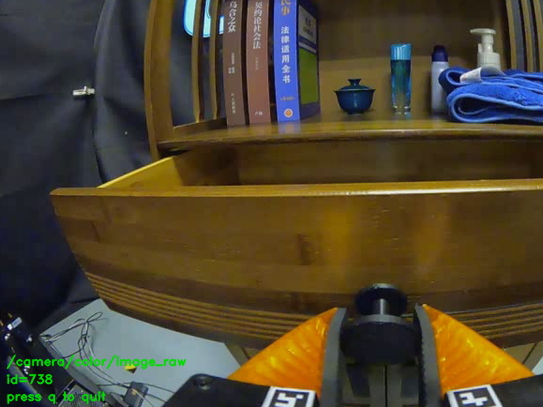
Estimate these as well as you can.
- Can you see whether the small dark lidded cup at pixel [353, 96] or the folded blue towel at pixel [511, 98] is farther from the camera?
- The small dark lidded cup
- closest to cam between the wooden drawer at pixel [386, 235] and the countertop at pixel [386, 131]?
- The wooden drawer
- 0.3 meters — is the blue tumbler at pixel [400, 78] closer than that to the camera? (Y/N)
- N
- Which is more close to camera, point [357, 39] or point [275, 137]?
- Point [275, 137]
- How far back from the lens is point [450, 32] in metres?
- 0.444 meters
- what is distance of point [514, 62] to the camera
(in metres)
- 0.390 meters
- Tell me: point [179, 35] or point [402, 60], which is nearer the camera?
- Point [402, 60]
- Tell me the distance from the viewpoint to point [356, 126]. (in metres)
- 0.312 meters
